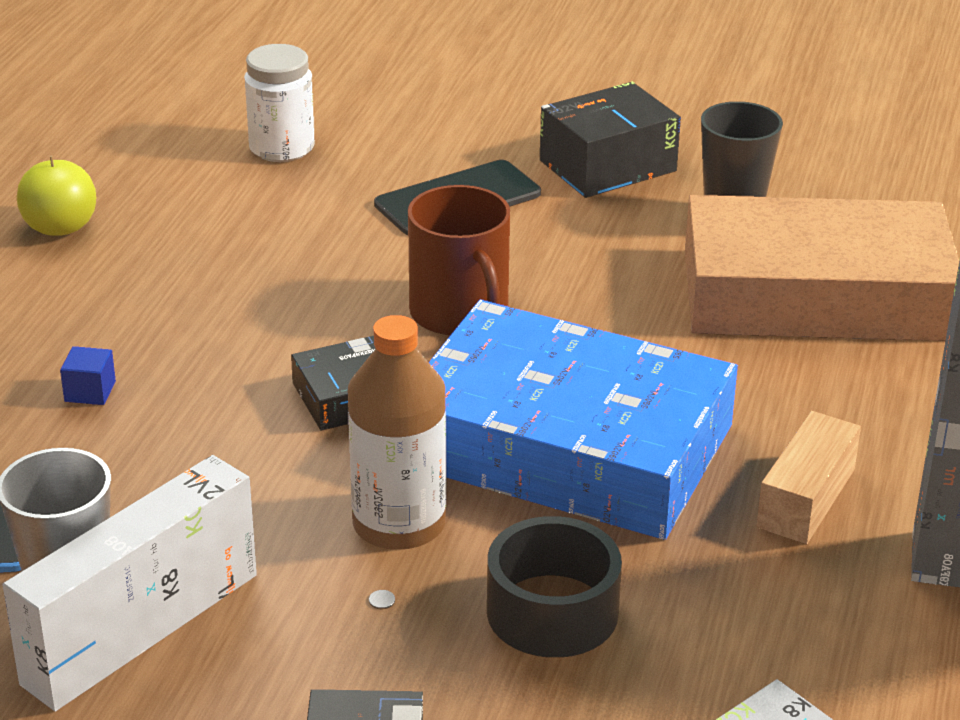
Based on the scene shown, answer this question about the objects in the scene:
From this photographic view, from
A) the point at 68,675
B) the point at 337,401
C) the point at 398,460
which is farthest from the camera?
the point at 337,401

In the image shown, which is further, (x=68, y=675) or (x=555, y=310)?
(x=555, y=310)

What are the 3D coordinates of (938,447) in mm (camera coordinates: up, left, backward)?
(-59, -309, -1358)

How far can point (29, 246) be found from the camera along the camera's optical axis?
1783 millimetres

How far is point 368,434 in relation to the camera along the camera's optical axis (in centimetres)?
139.8

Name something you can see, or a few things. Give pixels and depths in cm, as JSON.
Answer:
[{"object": "cup", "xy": [739, 148], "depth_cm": 174.6}, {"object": "box", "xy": [130, 581], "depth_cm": 132.1}]

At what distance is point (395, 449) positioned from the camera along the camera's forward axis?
1.399 m

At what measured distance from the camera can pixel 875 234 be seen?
5.580 ft

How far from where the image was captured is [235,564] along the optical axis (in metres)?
1.402

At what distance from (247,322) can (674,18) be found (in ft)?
2.344

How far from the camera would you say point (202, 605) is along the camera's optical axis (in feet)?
4.565

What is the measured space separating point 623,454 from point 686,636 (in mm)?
145

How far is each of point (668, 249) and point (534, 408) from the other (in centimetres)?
34.7

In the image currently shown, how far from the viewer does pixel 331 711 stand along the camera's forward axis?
1219 mm

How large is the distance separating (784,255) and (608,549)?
1.310 feet

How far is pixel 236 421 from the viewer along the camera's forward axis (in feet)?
5.167

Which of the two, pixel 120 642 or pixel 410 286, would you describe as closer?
pixel 120 642

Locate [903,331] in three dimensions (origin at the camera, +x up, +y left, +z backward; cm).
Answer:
(2.4, -35.0, -167.0)
